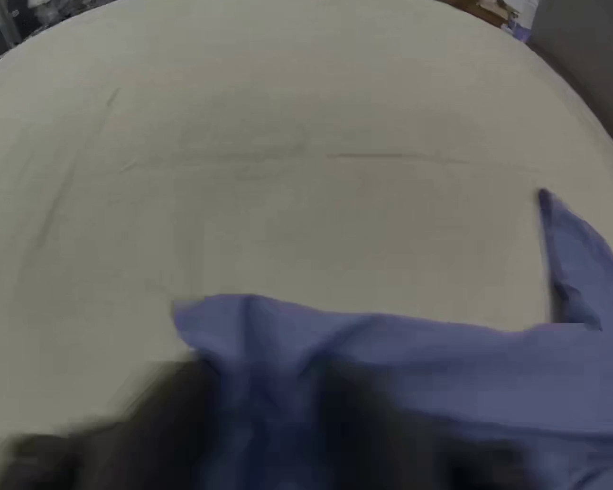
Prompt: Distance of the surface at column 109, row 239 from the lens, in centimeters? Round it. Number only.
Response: 13

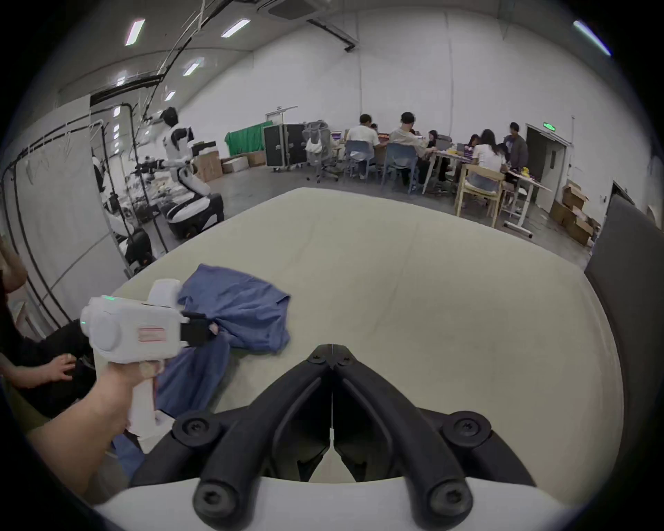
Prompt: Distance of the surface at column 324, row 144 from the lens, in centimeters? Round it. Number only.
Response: 309

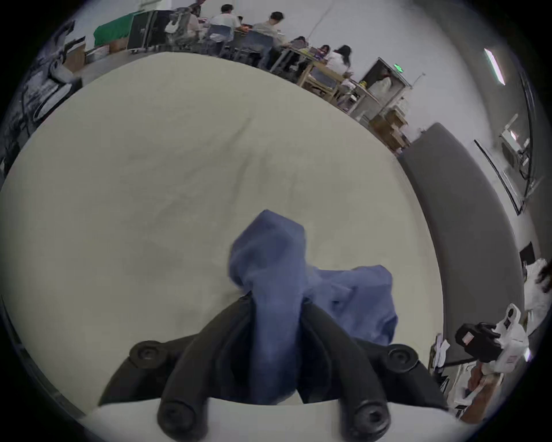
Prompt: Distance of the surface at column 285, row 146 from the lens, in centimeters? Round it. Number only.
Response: 39

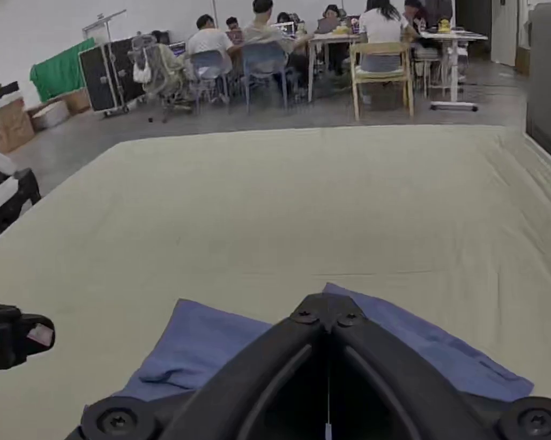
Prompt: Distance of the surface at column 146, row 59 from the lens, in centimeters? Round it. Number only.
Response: 316

